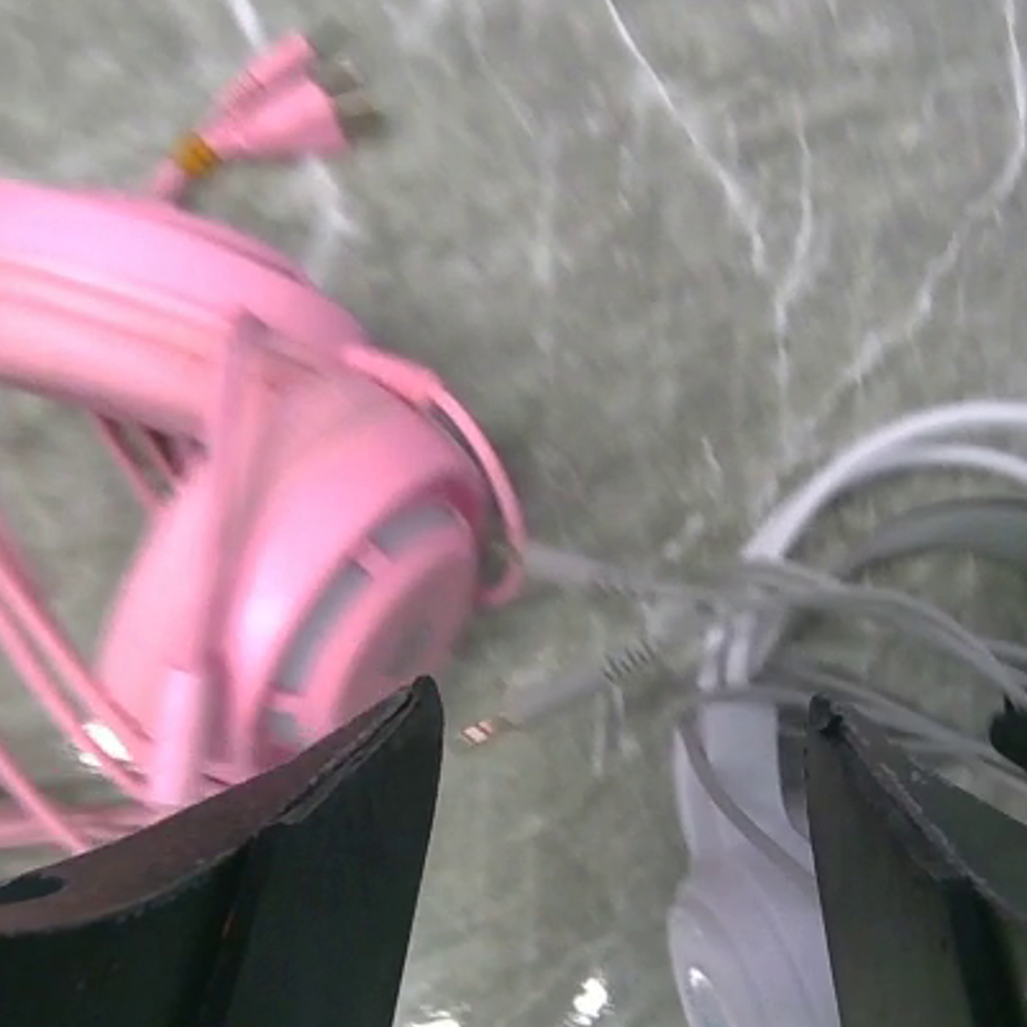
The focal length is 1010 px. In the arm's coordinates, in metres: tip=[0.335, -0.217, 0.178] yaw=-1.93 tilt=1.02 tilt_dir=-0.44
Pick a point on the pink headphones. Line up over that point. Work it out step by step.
Pink headphones: pixel (303, 574)
Going straight down, the gripper lands at: (579, 720)
Gap right in the image ≈ -0.062 m
Gap up in the image ≈ 0.028 m
Image right, in the arm's axes = (cos(yaw), sin(yaw)) = (cos(-1.93), sin(-1.93)) = (-0.352, -0.936)
Image up, in the arm's axes = (-sin(yaw), cos(yaw)) = (0.936, -0.352)
Move = gap right · image right + gap up · image up = -0.062 · (-0.352, -0.936) + 0.028 · (0.936, -0.352) = (0.048, 0.048) m
New position = tip + move = (0.335, -0.217) + (0.048, 0.048) = (0.383, -0.169) m
Distance to move = √(0.048² + 0.048²) = 0.068 m
Lined up already (within 0.02 m)? 0.068 ≥ 0.02, so no
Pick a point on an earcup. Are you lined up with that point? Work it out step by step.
Earcup: pixel (88, 295)
Going straight down, the gripper lands at: (579, 720)
Gap right in the image ≈ -0.106 m
Gap up in the image ≈ 0.084 m
Image right, in the arm's axes = (cos(yaw), sin(yaw)) = (cos(-1.93), sin(-1.93)) = (-0.352, -0.936)
Image up, in the arm's axes = (-sin(yaw), cos(yaw)) = (0.936, -0.352)
Move = gap right · image right + gap up · image up = -0.106 · (-0.352, -0.936) + 0.084 · (0.936, -0.352) = (0.116, 0.070) m
New position = tip + move = (0.335, -0.217) + (0.116, 0.070) = (0.451, -0.147) m
Distance to move = √(0.116² + 0.070²) = 0.135 m
Lined up (within 0.02 m)? 0.135 ≥ 0.02, so no
